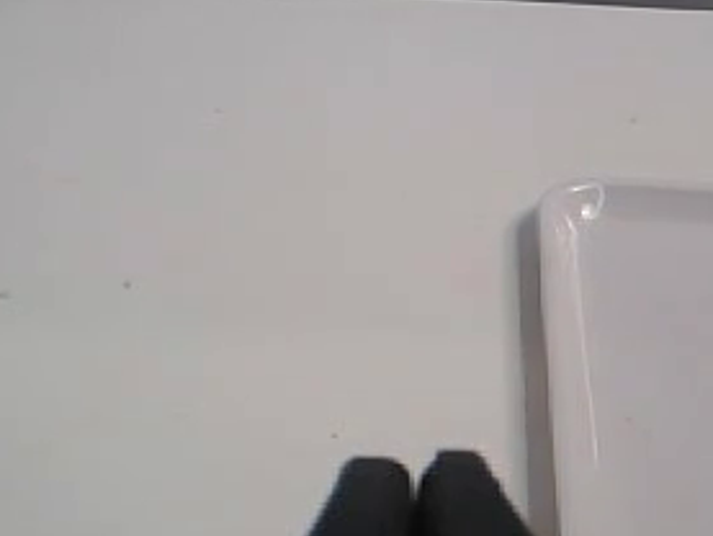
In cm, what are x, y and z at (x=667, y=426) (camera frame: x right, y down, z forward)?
(9.9, 5.0, 39.9)

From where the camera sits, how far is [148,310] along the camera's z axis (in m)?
0.445

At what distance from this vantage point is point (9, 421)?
39.6 centimetres

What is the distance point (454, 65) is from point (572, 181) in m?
0.136

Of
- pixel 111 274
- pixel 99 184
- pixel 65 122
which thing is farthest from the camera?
pixel 65 122

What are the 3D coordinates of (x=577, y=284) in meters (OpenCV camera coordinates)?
(0.081, 0.006, 0.462)

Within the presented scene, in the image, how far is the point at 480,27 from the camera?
0.661m

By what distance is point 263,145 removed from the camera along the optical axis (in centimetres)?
54.8

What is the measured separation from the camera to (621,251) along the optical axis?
48.1 centimetres

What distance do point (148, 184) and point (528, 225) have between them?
15.5 cm

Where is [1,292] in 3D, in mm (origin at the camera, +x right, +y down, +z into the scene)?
(-125, 9, 452)

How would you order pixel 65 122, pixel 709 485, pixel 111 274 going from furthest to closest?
pixel 65 122, pixel 111 274, pixel 709 485

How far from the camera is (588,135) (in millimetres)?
564

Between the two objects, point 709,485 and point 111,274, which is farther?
point 111,274

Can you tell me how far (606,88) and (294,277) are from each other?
0.218m

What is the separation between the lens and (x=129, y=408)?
1.320 feet

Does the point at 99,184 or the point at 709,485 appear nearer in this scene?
the point at 709,485

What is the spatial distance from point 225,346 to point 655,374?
14.5 centimetres

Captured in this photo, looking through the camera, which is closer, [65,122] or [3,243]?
[3,243]

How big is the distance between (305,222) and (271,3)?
0.732 ft

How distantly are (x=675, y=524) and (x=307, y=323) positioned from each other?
0.145 metres

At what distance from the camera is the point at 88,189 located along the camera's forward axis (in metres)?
0.514

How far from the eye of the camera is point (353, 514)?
103 millimetres
